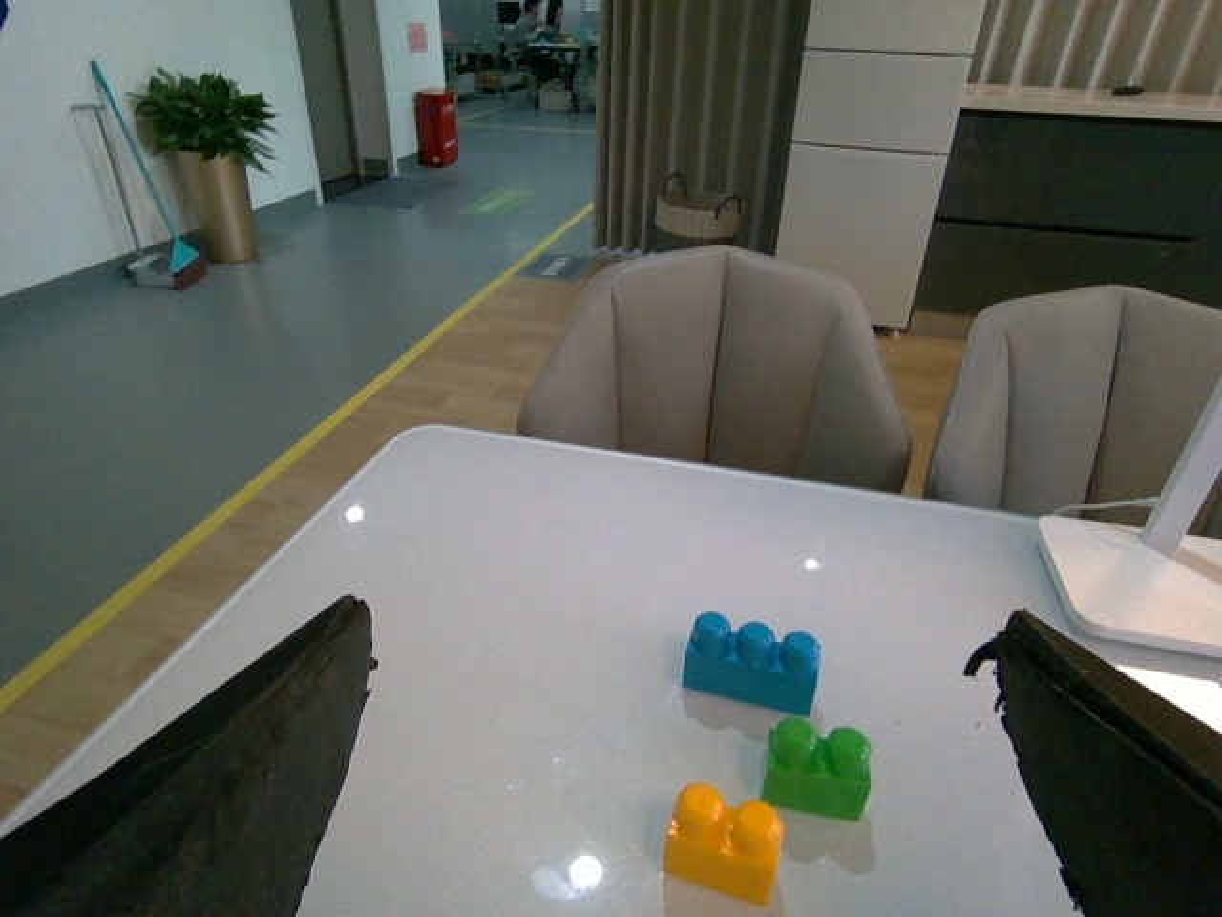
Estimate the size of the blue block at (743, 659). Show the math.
Real span ≈ 9.0 cm
Opposite edges: (689, 647), (815, 676)
Apparent span = √((815 - 689)² + (676 - 647)²) = 129 px
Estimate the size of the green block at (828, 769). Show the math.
Real span ≈ 6.1 cm
Opposite edges: (768, 758), (870, 777)
Apparent span = √((870 - 768)² + (777 - 758)²) = 104 px
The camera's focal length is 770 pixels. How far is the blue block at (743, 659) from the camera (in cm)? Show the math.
Depth = focal length × real span / apparent span = 770 × 9.0 / 129 = 53.7 cm
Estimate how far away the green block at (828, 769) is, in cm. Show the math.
Depth = focal length × real span / apparent span = 770 × 6.1 / 104 = 45.2 cm
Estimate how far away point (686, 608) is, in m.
0.658
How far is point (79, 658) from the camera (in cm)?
157.6
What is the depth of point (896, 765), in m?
0.519
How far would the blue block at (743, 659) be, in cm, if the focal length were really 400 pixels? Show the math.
Depth = focal length × real span / apparent span = 400 × 9.0 / 129 = 27.9 cm
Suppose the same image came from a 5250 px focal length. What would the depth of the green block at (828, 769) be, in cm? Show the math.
Depth = focal length × real span / apparent span = 5250 × 6.1 / 104 = 307.9 cm
